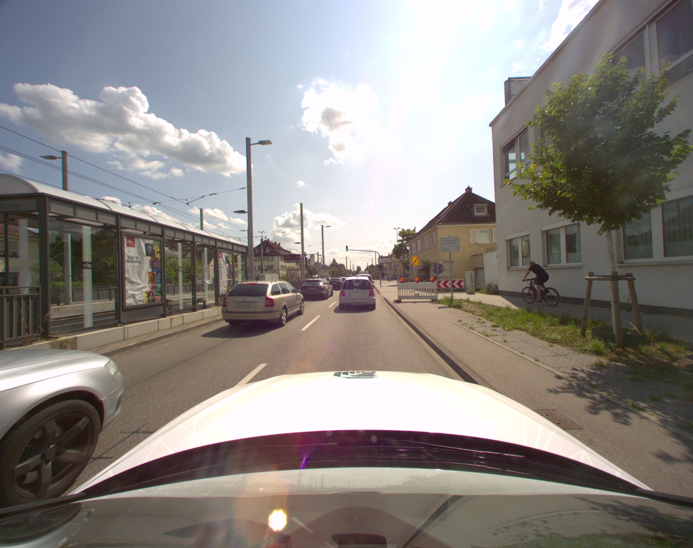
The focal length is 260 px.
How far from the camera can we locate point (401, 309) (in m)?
11.1

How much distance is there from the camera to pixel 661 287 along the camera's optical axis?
7150 mm

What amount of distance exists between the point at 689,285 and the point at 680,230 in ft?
5.09

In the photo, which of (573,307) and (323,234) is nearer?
(573,307)

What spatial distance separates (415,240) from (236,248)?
2545 centimetres

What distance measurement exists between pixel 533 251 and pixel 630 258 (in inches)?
162

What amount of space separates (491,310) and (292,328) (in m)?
6.69

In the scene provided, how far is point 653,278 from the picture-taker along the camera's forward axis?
7.35 metres

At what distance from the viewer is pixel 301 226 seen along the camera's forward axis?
85.8 feet

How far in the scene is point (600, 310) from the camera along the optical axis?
823 cm

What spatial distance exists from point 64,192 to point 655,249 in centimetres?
1477

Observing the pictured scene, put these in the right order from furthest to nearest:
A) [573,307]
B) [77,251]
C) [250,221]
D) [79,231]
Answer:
1. [77,251]
2. [250,221]
3. [573,307]
4. [79,231]

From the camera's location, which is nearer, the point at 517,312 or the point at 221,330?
the point at 221,330

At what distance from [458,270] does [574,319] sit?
1801cm

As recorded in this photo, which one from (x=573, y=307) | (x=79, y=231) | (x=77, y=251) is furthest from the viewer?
(x=77, y=251)

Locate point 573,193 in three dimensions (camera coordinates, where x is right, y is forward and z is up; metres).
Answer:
(3.89, 4.55, 1.37)

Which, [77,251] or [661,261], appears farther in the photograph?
[77,251]

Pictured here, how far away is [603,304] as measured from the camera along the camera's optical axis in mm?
8801

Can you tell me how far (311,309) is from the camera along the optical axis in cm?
1260

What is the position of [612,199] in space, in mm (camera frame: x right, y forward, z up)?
(4139, 4102, 1145)

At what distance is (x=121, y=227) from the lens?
616cm

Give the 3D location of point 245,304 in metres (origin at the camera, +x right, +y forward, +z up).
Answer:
(-2.98, 7.34, -0.89)

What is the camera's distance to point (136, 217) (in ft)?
21.9
